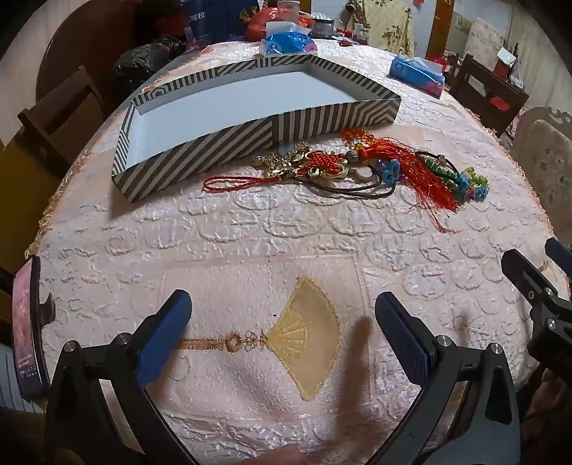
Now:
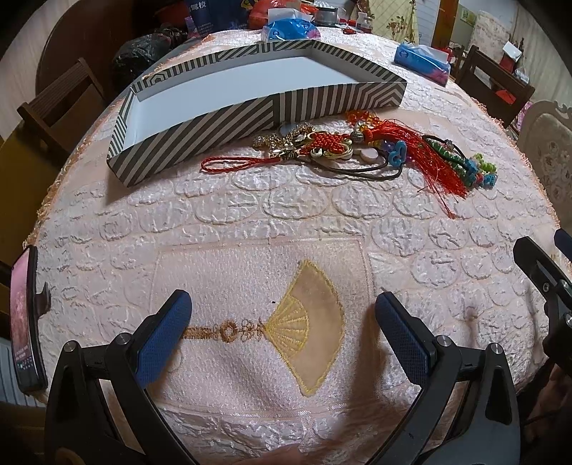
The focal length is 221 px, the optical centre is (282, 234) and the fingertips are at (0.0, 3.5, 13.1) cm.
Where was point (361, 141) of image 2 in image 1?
[356, 160]
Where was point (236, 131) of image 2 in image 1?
[237, 150]
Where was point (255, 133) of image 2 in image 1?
[255, 152]
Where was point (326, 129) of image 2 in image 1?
[322, 148]
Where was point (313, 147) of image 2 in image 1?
[310, 167]
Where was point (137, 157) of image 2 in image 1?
[141, 175]
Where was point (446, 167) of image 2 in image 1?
[438, 182]
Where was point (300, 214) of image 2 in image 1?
[298, 232]
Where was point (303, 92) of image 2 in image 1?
[301, 112]
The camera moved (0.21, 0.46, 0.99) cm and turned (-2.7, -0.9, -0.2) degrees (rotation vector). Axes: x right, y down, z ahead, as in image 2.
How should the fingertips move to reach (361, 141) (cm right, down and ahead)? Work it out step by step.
Same point in image 1: (356, 160)
Lens distortion: too large to triangulate
Depth by eye ≈ 16.4 cm
Right of the camera ≈ 6.5 cm
Down from the camera ≈ -7.7 cm
From the fingertips = (right, down, depth) − fingertips = (6.5, -7.7, 16.4) − (0.0, 3.5, 13.1) = (6.5, -11.2, 3.3) cm
Between the fingers? no
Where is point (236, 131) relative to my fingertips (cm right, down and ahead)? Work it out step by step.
Same point in image 1: (237, 150)
Lens distortion: small
Corrected for the turn = (237, 150) rotated by (2.7, 0.9, 0.2) degrees = (240, 138)
Disparity in y = 138 − 131 = 7 px, too small to triangulate
Depth by eye ≈ 17.0 cm
Right of the camera ≈ -3.9 cm
Down from the camera ≈ -8.7 cm
From the fingertips = (right, down, depth) − fingertips = (-3.9, -8.7, 17.0) − (0.0, 3.5, 13.1) = (-3.9, -12.2, 3.9) cm
Between the fingers? no
